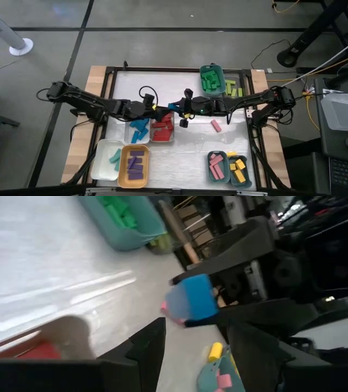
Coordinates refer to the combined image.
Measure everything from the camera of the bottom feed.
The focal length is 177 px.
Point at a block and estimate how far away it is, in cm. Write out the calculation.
Position in the image: (191, 299)
Edges: (183, 278), (195, 321)
Apparent span = sqrt((195 - 183)^2 + (321 - 278)^2) = 45 px
Physical span ≈ 3.0 cm
Depth = focal length * physical span / apparent span = 177 * 3.0 / 45 = 11.8 cm
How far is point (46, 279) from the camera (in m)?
0.276
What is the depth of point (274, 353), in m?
0.063
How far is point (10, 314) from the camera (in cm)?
22.4
